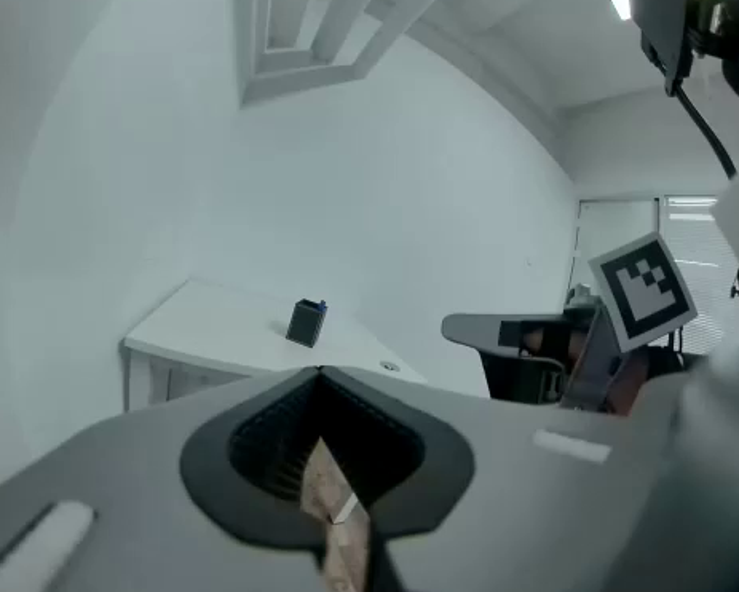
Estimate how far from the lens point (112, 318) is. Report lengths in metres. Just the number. 0.331
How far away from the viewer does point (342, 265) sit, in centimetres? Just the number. 116.7
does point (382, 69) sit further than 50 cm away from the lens Yes.
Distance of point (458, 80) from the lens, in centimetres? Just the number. 123.7
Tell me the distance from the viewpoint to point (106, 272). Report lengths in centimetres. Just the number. 28.1
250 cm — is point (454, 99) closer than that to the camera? Yes.
